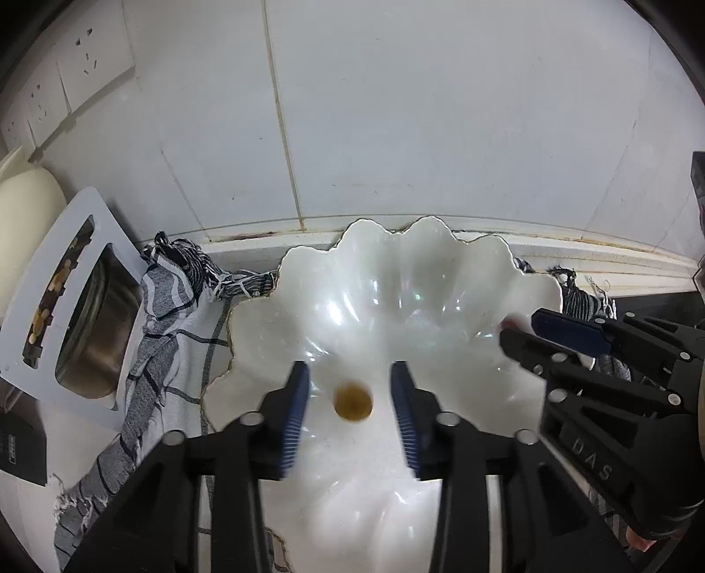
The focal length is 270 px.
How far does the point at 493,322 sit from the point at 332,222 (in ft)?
0.578

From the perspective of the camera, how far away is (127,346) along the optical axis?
0.209 meters

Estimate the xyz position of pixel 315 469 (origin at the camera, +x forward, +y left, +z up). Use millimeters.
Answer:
(166, 24, -121)

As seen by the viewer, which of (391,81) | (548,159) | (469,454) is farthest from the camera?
(548,159)

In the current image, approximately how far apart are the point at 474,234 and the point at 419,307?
0.329ft

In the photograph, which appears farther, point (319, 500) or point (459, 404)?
point (459, 404)

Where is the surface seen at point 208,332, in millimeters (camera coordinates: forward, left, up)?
(246, 142, -33)

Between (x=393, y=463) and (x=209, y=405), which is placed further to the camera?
(x=393, y=463)

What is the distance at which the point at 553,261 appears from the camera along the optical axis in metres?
0.263

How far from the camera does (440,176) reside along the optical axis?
0.204m

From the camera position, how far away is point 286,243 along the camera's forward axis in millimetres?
251

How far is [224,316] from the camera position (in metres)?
0.256

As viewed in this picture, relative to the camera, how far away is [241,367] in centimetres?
16.7

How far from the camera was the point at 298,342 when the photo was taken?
20.3cm

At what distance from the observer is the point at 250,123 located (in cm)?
16.0

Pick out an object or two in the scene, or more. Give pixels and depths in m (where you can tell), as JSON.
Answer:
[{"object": "round yellow-brown fruit", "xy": [353, 401]}, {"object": "striped cloth", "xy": [168, 318], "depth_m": 0.224}, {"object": "metal pot", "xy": [79, 318]}, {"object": "white scalloped bowl", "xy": [397, 282], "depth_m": 0.234}]

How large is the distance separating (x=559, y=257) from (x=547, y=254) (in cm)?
2.6

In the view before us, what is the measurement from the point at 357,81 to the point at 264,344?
0.638ft
